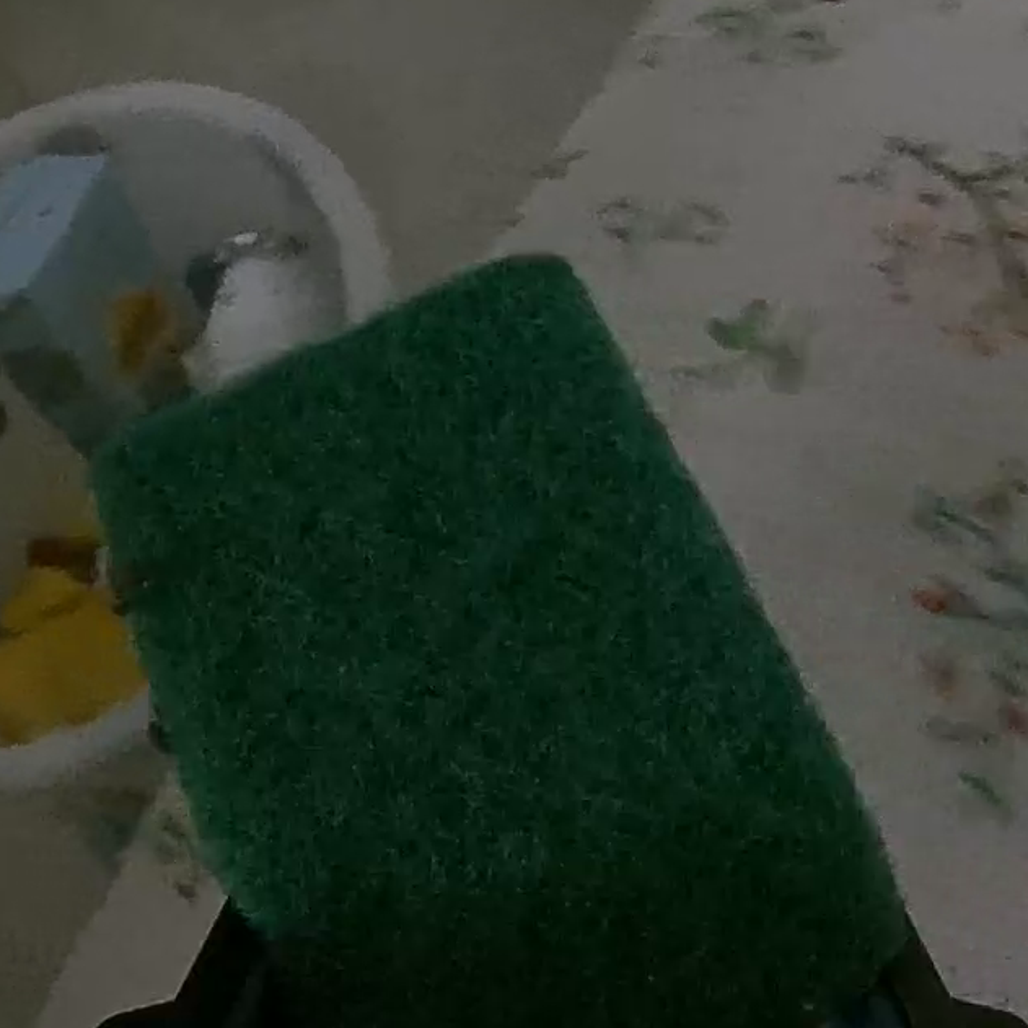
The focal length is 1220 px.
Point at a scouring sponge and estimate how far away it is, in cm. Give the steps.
Pixel: (486, 720)
Edges: (202, 853), (758, 600)
Apparent size = √((758 - 202)² + (853 - 600)²) = 611 px
Real size ≈ 4.6 cm
Distance = focal length · real size / apparent size = 1220 · 4.6 / 611 = 9.2 cm
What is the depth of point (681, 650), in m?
0.090
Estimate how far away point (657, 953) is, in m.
0.084
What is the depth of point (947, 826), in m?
0.173
